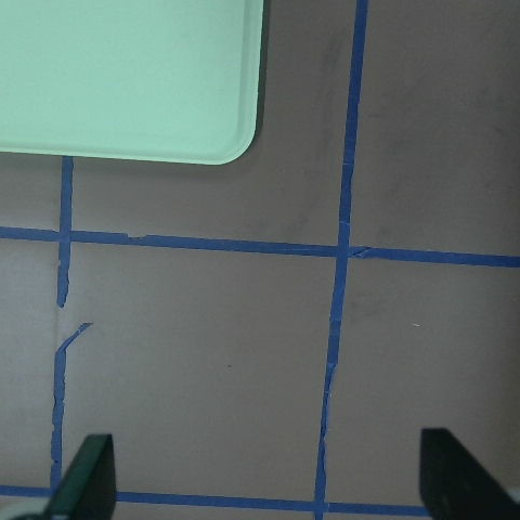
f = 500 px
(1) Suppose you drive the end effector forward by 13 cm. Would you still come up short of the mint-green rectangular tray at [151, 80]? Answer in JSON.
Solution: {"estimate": true}
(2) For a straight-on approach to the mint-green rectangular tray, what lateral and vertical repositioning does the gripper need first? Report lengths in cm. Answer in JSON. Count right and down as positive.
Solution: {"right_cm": -7.7, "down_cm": -18.1}
